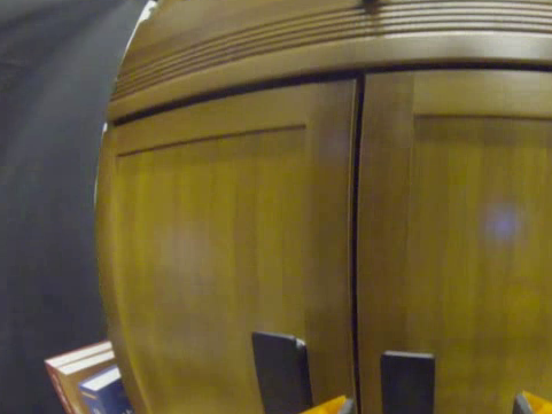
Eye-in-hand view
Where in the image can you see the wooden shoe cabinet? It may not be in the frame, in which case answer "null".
(430, 9)
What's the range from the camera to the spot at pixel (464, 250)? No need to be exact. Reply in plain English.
The spot at pixel (464, 250) appears at a camera distance of 0.19 m.
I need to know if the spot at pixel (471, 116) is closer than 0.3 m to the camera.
yes
